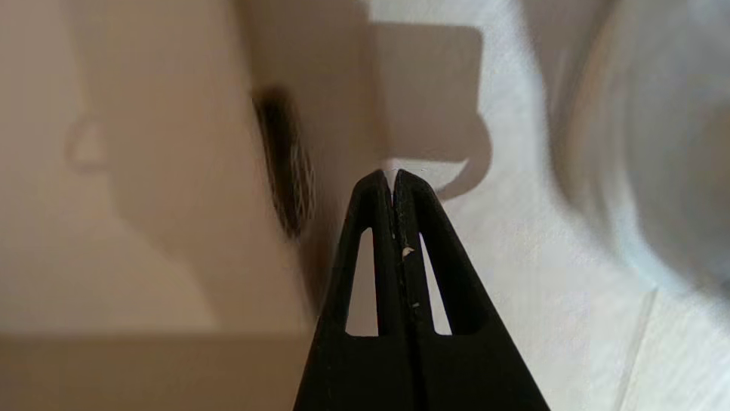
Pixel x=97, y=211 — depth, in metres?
0.237m
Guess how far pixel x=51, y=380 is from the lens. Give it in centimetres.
25.1cm
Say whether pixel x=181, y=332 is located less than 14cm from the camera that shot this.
No
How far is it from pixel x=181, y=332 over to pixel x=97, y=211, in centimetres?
8.3cm
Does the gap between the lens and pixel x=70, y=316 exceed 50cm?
No
